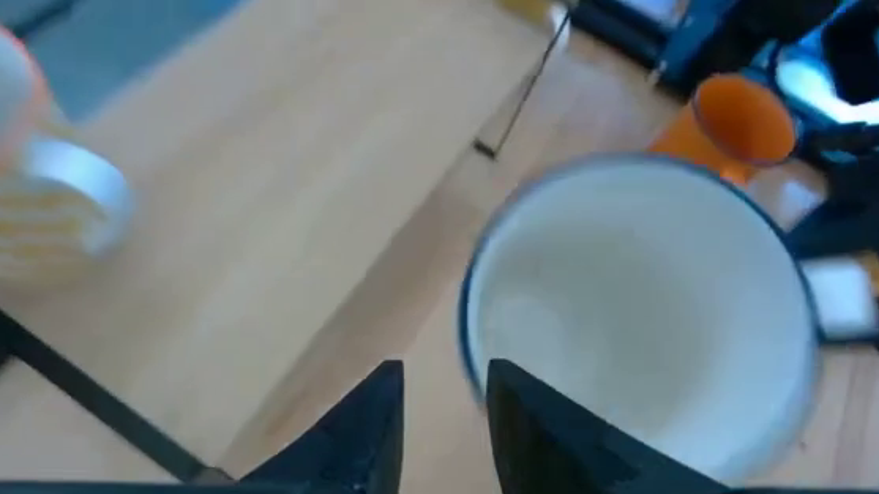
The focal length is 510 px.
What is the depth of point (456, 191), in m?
0.514
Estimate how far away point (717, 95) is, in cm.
51.7
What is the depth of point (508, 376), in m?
0.095
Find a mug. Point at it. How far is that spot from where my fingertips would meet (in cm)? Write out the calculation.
Where the fingertips would meet: at (443, 379), depth ≈ 11.0 cm
Mug: at (641, 294), depth ≈ 13.4 cm
Forward = object depth − fingertip depth = 13.4 − 11.0 = 2.4 cm
Right of the fingertips ≈ 5.4 cm
Down from the fingertips ≈ -1.8 cm
Total distance = √(forward² + right² + down²) = √(2.4² + 5.4² + (-1.8)²) = 6.2 cm
